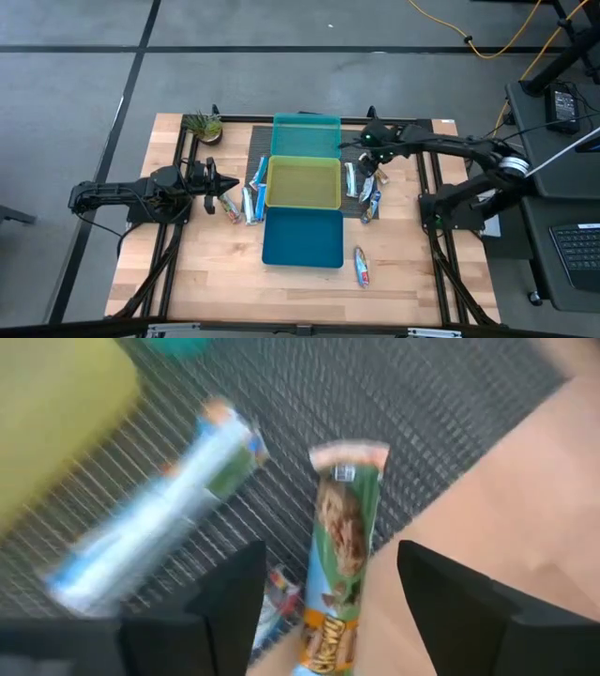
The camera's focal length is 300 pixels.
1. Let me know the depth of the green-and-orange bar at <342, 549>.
~159 millimeters
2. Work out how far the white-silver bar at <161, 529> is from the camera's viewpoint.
~155 millimeters
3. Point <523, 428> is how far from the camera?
~183 millimeters
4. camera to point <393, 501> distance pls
~179 millimeters
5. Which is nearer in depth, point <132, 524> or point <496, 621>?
Point <496, 621>
